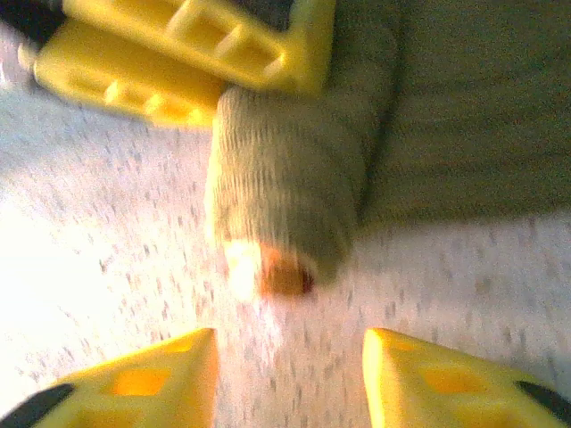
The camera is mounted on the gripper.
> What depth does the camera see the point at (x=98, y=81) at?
8.9 cm
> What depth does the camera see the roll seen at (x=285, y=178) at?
8.2 cm
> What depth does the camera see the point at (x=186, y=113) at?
10.7 cm
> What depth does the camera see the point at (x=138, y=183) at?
16.0 cm
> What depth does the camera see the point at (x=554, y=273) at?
8.4 cm
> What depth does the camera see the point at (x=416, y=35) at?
11.2 cm
